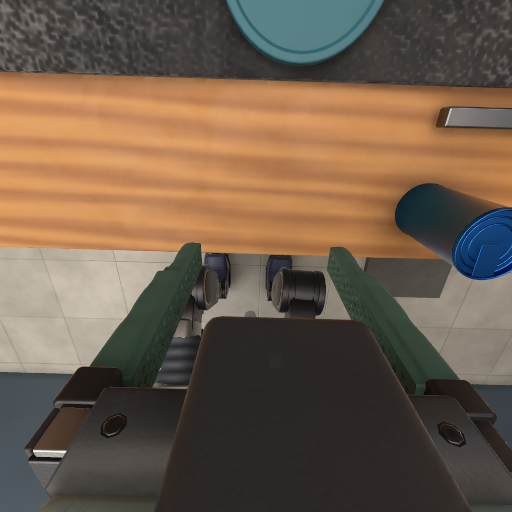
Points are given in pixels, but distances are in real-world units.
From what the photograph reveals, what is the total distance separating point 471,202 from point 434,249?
0.037 m

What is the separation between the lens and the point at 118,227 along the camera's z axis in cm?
24.1

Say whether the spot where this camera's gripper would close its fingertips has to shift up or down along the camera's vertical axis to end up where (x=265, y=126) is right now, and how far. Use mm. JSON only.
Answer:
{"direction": "up", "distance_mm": 101}

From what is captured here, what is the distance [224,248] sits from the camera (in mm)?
249

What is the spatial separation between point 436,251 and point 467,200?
3.8cm

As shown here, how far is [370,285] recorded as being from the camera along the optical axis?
0.402ft

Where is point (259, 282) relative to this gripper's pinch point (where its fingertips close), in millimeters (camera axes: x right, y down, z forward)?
(9, 113, 959)

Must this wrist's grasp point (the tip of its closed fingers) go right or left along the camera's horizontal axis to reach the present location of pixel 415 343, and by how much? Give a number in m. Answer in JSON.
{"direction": "right", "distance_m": 0.048}

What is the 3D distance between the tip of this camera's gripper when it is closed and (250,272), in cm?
94.1

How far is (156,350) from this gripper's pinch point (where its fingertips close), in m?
0.093

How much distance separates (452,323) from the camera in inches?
47.85

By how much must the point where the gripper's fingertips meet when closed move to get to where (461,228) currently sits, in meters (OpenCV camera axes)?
(0.119, -0.017, -0.008)

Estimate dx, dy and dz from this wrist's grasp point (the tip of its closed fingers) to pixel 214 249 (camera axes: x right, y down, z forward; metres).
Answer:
(-0.045, -0.007, 0.081)

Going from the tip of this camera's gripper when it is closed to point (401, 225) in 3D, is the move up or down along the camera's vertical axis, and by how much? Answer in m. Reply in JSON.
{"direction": "up", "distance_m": 0.027}

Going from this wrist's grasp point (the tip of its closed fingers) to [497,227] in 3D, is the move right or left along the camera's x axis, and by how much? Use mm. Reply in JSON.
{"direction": "right", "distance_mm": 140}

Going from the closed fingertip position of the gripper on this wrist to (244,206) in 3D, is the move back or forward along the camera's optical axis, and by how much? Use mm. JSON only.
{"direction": "forward", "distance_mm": 63}

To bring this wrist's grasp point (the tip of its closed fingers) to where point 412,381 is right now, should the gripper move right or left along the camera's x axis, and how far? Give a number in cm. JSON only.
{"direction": "right", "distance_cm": 4.0}

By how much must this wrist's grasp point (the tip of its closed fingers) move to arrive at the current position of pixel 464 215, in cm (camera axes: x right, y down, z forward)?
(12.4, -2.6, -0.5)

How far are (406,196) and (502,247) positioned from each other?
0.261 feet

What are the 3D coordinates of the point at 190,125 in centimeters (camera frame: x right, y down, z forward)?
(-5.1, -10.1, 20.4)
